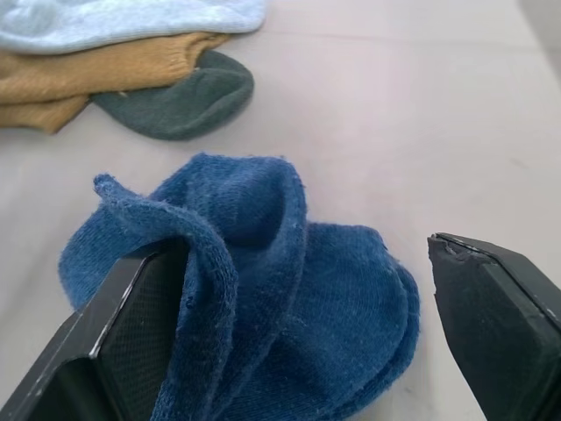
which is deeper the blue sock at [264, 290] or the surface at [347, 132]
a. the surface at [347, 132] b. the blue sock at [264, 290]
a. the surface at [347, 132]
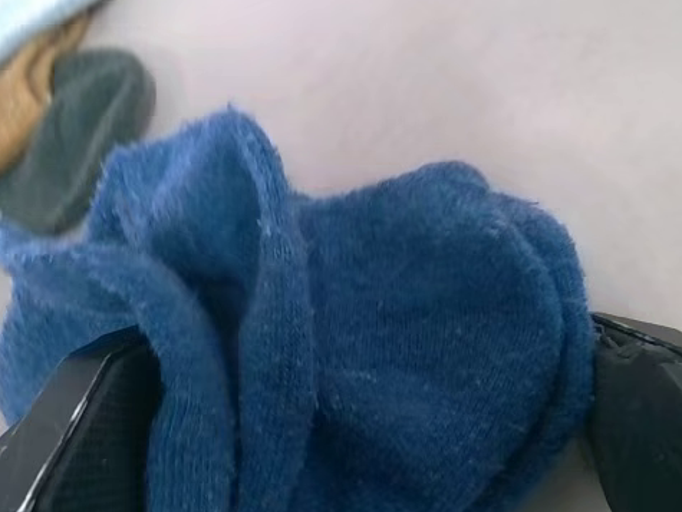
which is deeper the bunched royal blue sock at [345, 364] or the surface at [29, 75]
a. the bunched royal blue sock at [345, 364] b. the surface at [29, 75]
b. the surface at [29, 75]
